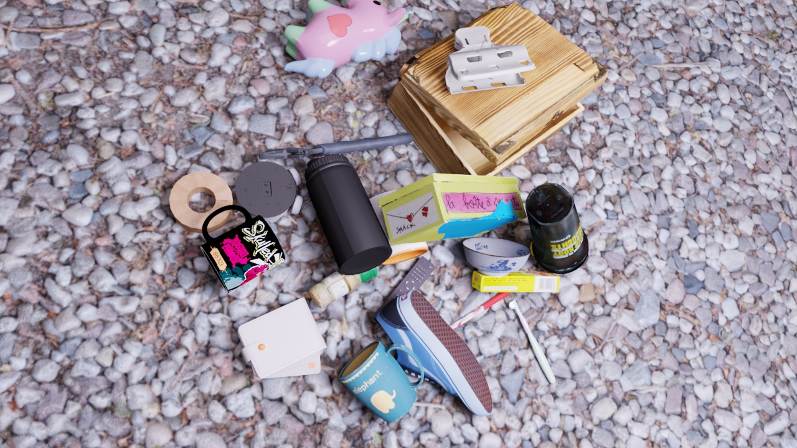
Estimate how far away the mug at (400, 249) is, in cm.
94.0
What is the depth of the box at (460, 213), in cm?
89.7
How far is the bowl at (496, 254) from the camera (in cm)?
96.7
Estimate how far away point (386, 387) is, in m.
0.823
